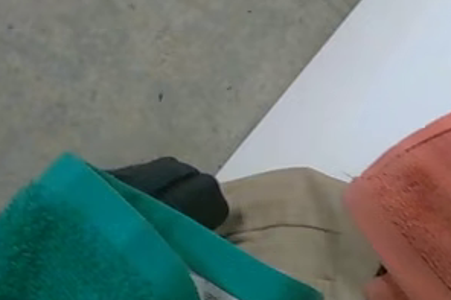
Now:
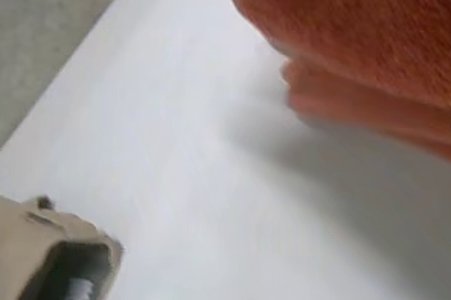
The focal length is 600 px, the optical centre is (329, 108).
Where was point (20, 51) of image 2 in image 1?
[264, 60]
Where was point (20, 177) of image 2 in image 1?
[278, 168]
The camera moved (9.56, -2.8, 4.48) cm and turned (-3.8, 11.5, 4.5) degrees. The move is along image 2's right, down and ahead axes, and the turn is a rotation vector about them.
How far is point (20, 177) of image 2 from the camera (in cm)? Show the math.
Same point in image 1: (278, 168)
Lens distortion: small
Without the rotation = (278, 168) rotated by (3.8, -11.5, -4.5) degrees = (157, 138)
Shift in x = 157 − 20 = 137 px
Pixels from centre = 157 − 329 = -172 px
Depth = (focal length × move right − pixels from centre × move ahead) ÷ shift = (600 × 9.56 − (-172) × 4.48) ÷ 137 = (5736 − (-770.56)) ÷ 137 = 6506.56 ÷ 137 = 47.5 cm
